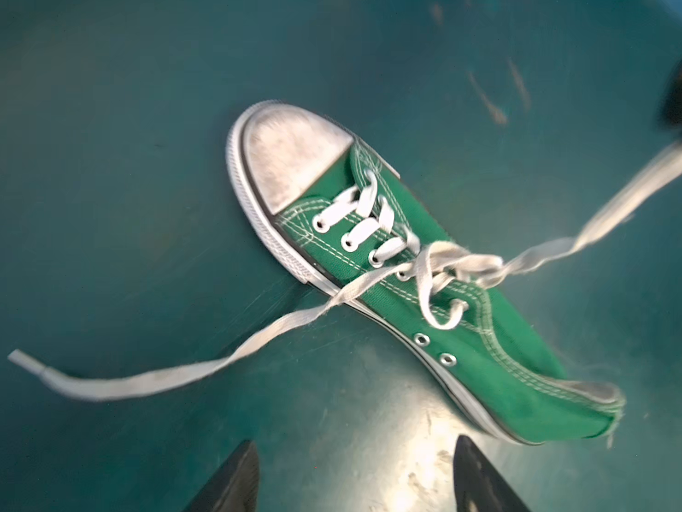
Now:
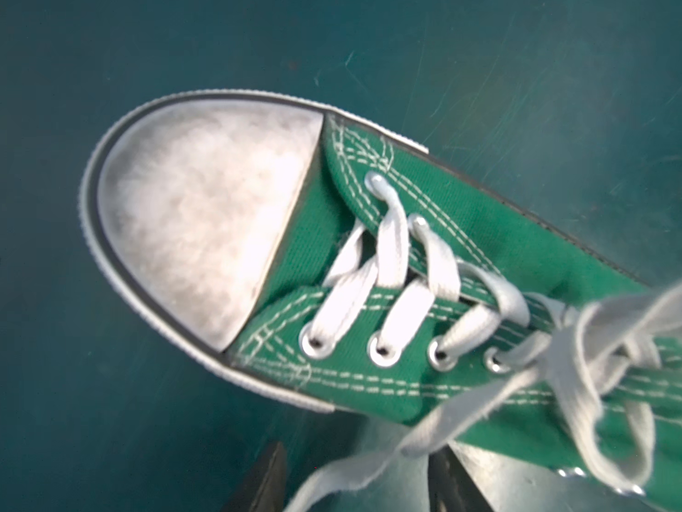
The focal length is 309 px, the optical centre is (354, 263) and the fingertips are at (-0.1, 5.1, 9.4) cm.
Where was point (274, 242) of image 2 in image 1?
[316, 175]
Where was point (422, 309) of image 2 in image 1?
[371, 230]
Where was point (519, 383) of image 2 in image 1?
[404, 271]
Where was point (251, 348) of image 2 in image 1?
[290, 215]
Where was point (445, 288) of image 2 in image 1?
[385, 225]
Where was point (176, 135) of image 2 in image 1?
[289, 117]
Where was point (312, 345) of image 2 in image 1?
[317, 224]
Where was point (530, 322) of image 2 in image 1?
[419, 254]
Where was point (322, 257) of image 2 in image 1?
[335, 191]
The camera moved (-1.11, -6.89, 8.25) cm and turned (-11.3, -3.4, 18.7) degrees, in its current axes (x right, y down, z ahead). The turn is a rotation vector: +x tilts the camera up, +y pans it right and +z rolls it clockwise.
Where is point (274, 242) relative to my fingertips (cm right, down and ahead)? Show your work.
Same point in image 1: (316, 175)
Lens distortion: small, but non-square pixels can throw off triangulation
Depth ≈ 8.2 cm
Right of the camera = (x − centre x) × depth ÷ focal length = (274 − 354) × 8.2 ÷ 309 = -2.1 cm
Down from the camera = (y − centre y) × depth ÷ focal length = (242 − 263) × 8.2 ÷ 309 = -0.6 cm
Offset = (right, down, depth) − fingertips = (-2.1, -0.6, 8.2) − (-0.1, 5.1, 9.4) = (-2.0, -5.7, -1.2) cm
Between the fingers? no
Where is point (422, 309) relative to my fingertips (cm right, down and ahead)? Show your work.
Same point in image 1: (371, 230)
Lens distortion: small
With the camera's turn undone = (371, 230) rotated by (11.3, 3.4, -18.7) degrees = (368, 160)
Disparity in y = 160 − 309 = -149 px
Pixels from centre = 160 − 263 = -103 px
Depth = (focal length × move down − pixels from centre × move ahead) ÷ disparity = (309 × (-6.89) − (-103) × 8.25) ÷ (-149) = (-2129.01 − (-849.75)) ÷ (-149) = -1279.26 ÷ (-149) = 8.6 cm
Right of the camera = (x − centre x) × depth ÷ focal length = (422 − 354) × 8.6 ÷ 309 = 1.9 cm
Down from the camera = (y − centre y) × depth ÷ focal length = (309 − 263) × 8.6 ÷ 309 = 1.3 cm
Offset = (right, down, depth) − fingertips = (1.9, 1.3, 8.6) − (-0.1, 5.1, 9.4) = (2.0, -3.8, -0.8) cm
Between the fingers? no
